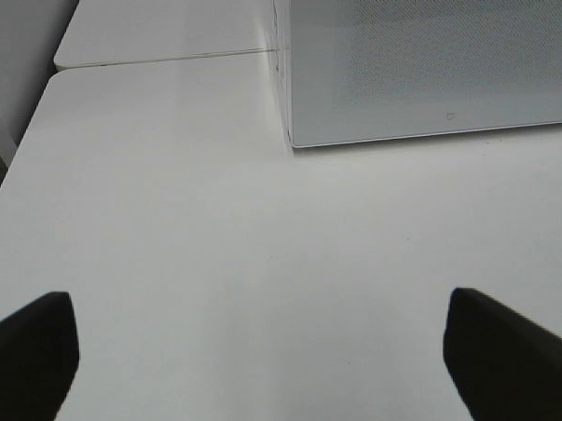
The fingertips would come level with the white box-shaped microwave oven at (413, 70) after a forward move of 14 inches.
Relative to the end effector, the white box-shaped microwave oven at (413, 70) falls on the right.
